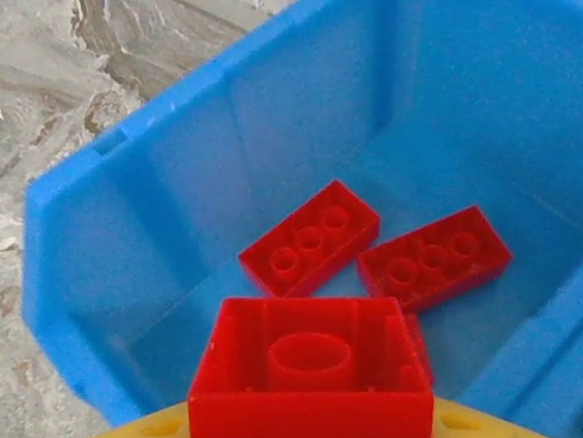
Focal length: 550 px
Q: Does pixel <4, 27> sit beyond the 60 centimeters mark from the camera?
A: no
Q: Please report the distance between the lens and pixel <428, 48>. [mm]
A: about 270 millimeters
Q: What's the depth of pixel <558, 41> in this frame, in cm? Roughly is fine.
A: about 21 centimeters
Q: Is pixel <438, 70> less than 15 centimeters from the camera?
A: no
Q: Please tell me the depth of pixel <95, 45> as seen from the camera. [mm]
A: about 384 millimeters
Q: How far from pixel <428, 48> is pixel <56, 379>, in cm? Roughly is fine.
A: about 24 centimeters
